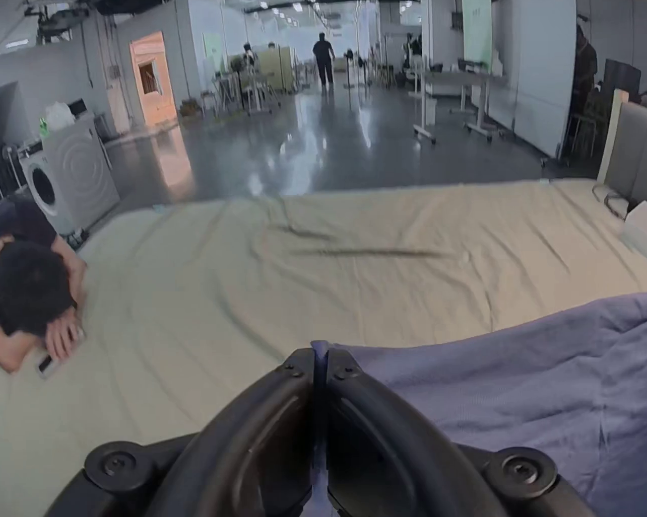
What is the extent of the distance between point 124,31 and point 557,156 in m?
8.848

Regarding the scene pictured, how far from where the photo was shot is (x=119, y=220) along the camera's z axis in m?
0.889

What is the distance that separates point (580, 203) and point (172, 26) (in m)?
7.757

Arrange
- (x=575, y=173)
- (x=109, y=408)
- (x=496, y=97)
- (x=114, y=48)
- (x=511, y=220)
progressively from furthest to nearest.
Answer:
(x=114, y=48), (x=496, y=97), (x=575, y=173), (x=511, y=220), (x=109, y=408)

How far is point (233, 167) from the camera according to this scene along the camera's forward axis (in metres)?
2.648

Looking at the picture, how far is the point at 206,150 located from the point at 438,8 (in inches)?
196.07

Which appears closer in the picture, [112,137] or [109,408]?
[109,408]

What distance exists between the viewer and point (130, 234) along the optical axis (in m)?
0.797

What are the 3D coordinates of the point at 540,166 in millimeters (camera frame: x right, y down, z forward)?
(2065, -817, 2109)

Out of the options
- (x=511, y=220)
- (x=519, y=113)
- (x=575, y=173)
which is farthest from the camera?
(x=519, y=113)

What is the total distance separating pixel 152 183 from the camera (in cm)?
259.5

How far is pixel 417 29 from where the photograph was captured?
15.965ft

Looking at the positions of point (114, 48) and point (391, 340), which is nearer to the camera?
point (391, 340)

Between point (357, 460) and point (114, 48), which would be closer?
point (357, 460)

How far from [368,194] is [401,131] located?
2.737 metres

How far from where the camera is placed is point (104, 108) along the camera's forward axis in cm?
488.3

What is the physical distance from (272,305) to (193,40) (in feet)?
23.328

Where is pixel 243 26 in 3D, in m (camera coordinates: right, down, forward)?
(-2.018, -5.578, 5.228)

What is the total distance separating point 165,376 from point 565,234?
94.8 cm

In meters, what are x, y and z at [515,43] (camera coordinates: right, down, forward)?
(2.296, -2.492, 2.210)

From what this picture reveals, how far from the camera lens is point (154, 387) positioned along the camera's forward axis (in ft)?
1.282

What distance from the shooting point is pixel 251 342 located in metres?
0.460

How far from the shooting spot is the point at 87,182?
5.808ft
